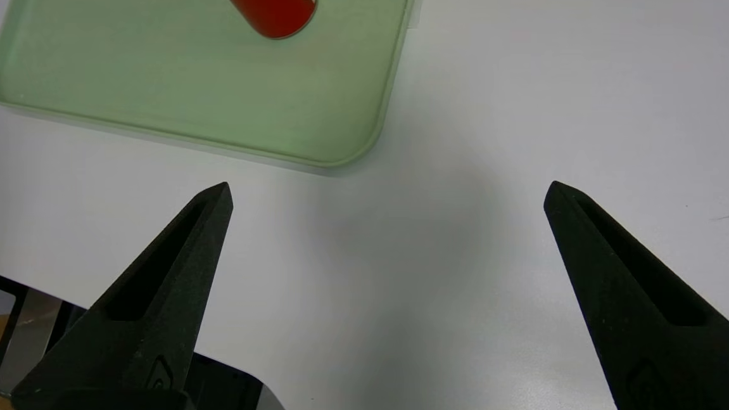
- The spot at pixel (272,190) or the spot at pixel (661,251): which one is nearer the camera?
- The spot at pixel (661,251)
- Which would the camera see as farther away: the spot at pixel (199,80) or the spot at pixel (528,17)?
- The spot at pixel (199,80)
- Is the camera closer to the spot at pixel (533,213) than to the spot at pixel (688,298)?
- No
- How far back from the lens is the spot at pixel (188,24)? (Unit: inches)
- 12.9 inches
